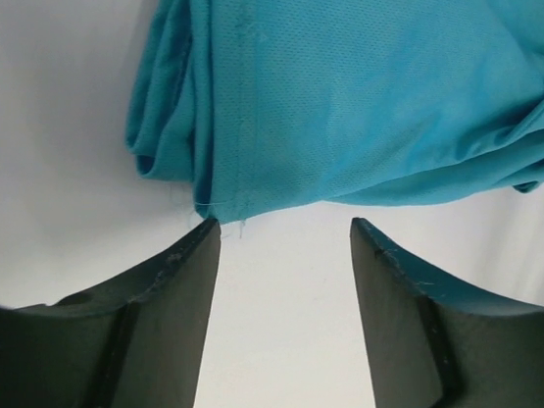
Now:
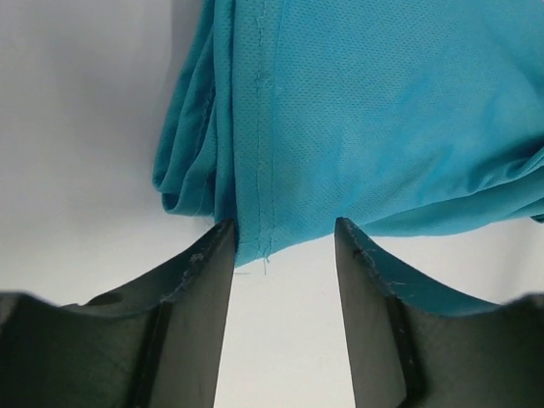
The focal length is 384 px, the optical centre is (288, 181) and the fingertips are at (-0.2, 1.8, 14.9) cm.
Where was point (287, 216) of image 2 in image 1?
[268, 179]
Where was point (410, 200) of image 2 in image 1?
[398, 168]
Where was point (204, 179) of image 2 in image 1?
[182, 139]
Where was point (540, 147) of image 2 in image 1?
[527, 114]
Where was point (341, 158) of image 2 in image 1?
[329, 120]
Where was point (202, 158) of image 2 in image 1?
[179, 114]
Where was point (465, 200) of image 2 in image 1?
[452, 168]
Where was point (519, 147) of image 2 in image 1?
[506, 114]
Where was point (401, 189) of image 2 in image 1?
[390, 156]
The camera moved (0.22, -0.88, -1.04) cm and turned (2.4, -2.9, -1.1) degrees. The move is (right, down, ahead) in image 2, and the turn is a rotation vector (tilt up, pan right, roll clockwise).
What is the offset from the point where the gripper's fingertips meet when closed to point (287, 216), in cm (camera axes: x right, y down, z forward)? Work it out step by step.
Match in image 1: (268, 179)
Lens distortion: small
Corrected for the turn = (268, 179) rotated by (-2.4, 2.9, 1.1) degrees = (287, 195)
Disparity in y = 195 - 216 = -21 px
Pixels from centre = 195 - 181 = 14 px
Depth = (focal length * move down - pixels from centre * move ahead) / disparity = (384 * (-0.88) - 14 * (-1.04)) / (-21) = (-337.92 - (-14.56)) / (-21) = -323.36 / (-21) = 15.4 cm
Right of the camera = (x - centre x) * depth / focal length = (287 - 288) * 15.4 / 384 = 0.0 cm
Down from the camera = (y - centre y) * depth / focal length = (216 - 181) * 15.4 / 384 = 1.4 cm
From the fingertips = (right, down, depth) - fingertips = (0.0, 1.4, 15.4) - (-0.2, 1.8, 14.9) = (0.2, -0.4, 0.5) cm
Between the fingers? maybe
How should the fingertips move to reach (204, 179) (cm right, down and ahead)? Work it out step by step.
Match in image 1: (182, 139)
Lens distortion: small
Corrected for the turn = (182, 139) rotated by (-2.4, 2.9, 1.1) degrees = (204, 154)
Disparity in y = 154 - 179 = -25 px
Pixels from centre = 154 - 181 = -27 px
Depth = (focal length * move down - pixels from centre * move ahead) / disparity = (384 * (-0.88) - (-27) * (-1.04)) / (-25) = (-337.92 - 28.08) / (-25) = -366 / (-25) = 14.6 cm
Right of the camera = (x - centre x) * depth / focal length = (204 - 288) * 14.6 / 384 = -3.2 cm
Down from the camera = (y - centre y) * depth / focal length = (179 - 181) * 14.6 / 384 = -0.1 cm
From the fingertips = (right, down, depth) - fingertips = (-3.2, -0.1, 14.6) - (-0.2, 1.8, 14.9) = (-3.0, -1.9, -0.3) cm
Between the fingers? maybe
